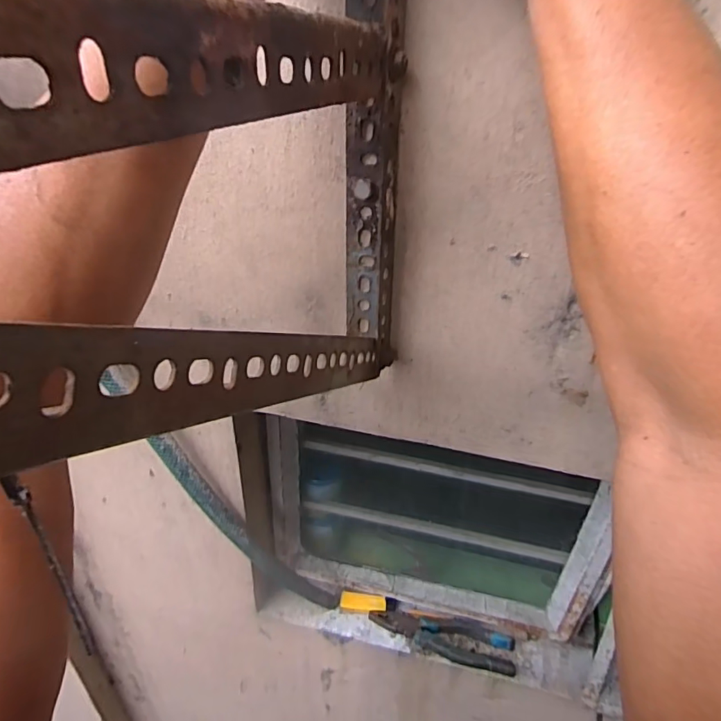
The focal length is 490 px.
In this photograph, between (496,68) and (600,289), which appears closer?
(600,289)

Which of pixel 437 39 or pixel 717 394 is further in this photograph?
pixel 437 39

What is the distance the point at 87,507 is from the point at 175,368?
0.639 m

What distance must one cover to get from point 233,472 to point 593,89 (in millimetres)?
497

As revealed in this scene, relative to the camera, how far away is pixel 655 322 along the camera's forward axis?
7.60 inches

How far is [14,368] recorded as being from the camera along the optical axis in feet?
0.351

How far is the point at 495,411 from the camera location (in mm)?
432

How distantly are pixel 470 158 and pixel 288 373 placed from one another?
0.203 meters

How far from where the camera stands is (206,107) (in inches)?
5.79

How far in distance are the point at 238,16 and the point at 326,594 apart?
2.357ft

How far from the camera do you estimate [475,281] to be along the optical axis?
37.5 cm

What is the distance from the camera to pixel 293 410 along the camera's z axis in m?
0.498

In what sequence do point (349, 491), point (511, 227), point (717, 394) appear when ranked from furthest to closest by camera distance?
point (349, 491), point (511, 227), point (717, 394)

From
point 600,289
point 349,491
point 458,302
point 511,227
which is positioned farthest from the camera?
point 349,491

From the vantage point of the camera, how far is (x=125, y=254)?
247mm

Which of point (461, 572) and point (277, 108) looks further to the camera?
point (461, 572)

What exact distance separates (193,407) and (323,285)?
25.3 cm

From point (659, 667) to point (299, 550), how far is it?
2.088ft

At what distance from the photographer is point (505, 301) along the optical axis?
37.8cm

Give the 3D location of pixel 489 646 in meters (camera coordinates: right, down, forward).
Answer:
(0.183, 0.405, 0.687)

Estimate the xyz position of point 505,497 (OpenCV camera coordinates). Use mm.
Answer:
(186, 176, 623)

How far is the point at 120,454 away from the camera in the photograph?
23.81 inches

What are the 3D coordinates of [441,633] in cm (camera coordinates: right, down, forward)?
(11.7, 39.3, 69.8)
